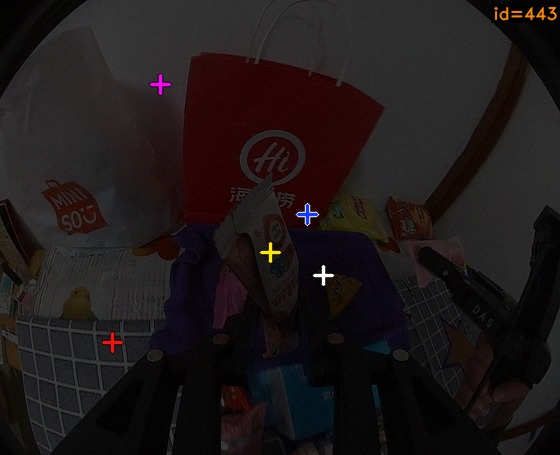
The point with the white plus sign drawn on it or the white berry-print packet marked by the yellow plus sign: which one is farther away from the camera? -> point with the white plus sign drawn on it
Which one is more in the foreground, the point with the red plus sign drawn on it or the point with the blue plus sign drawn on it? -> point with the red plus sign drawn on it
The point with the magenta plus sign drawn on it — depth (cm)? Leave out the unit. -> 21.4
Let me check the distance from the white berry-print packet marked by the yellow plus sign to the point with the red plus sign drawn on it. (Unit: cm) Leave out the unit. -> 25.7
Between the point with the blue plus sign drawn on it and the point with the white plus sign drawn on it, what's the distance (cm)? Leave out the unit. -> 10.2
